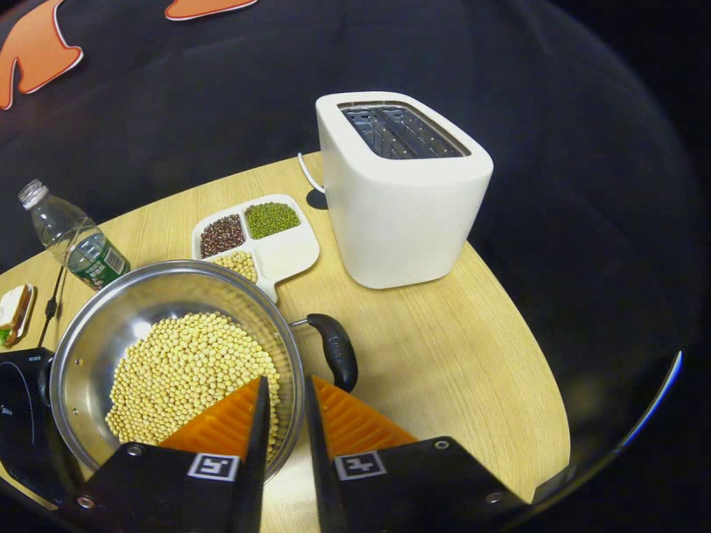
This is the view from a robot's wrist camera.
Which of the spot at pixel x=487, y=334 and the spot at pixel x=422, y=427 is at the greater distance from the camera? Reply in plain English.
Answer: The spot at pixel x=487, y=334 is more distant.
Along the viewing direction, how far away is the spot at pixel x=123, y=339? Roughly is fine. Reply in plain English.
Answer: The spot at pixel x=123, y=339 sits about 0.21 m away.
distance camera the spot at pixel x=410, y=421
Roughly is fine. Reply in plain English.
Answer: Around 0.21 m.
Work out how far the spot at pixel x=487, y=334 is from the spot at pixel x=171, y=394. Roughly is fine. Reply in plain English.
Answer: Looks like 0.31 m.
